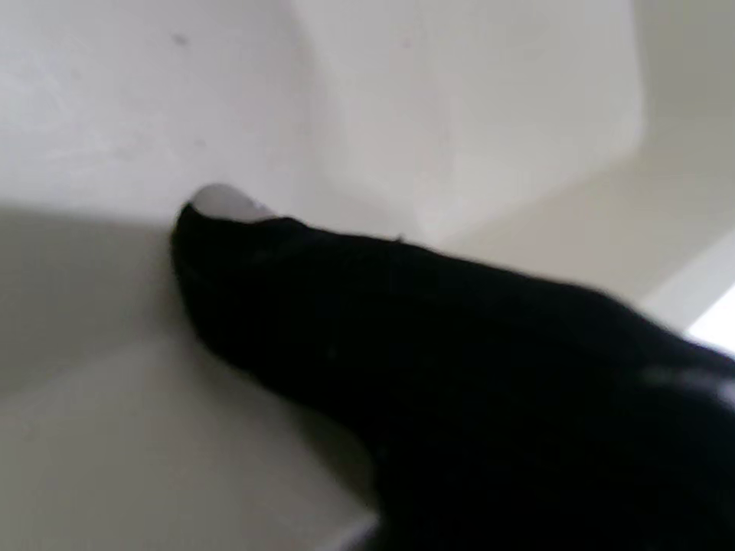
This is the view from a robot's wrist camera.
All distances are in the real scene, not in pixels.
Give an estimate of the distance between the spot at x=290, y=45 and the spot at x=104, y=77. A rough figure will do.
The distance from the spot at x=290, y=45 to the spot at x=104, y=77 is 5 cm.
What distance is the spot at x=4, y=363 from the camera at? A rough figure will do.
Judging by eye, the spot at x=4, y=363 is 10 cm from the camera.
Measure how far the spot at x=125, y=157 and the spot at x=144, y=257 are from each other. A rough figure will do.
Going straight from the spot at x=125, y=157 to the spot at x=144, y=257 covers 3 cm.
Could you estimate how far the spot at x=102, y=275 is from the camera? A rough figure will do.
The camera is separated from the spot at x=102, y=275 by 11 cm.
